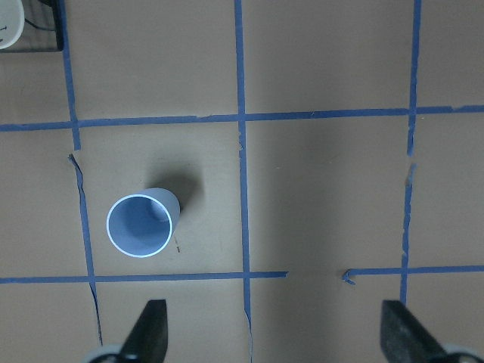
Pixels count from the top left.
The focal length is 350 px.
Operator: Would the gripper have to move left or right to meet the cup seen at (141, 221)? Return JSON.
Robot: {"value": "left"}
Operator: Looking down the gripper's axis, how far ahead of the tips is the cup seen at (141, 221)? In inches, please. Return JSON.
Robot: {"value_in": 13.5}
